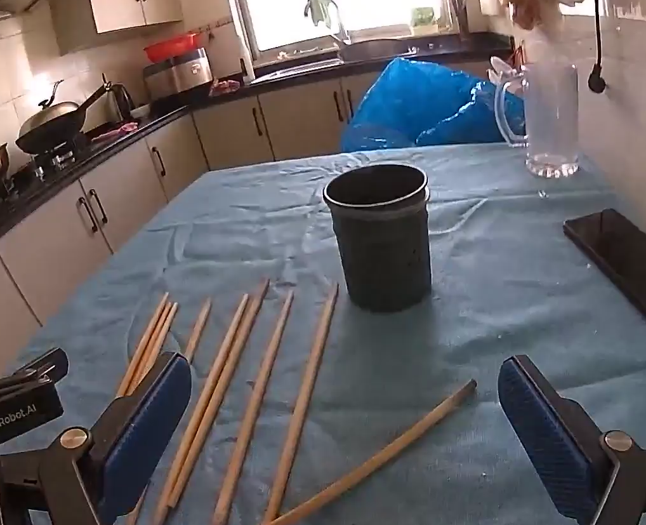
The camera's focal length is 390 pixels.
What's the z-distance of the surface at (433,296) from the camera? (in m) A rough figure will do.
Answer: 0.32
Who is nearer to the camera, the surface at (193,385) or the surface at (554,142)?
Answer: surface at (193,385)
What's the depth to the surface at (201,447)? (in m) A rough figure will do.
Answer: 0.24
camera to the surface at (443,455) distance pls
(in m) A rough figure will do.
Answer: 0.20
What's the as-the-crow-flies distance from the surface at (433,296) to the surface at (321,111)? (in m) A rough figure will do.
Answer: 1.39
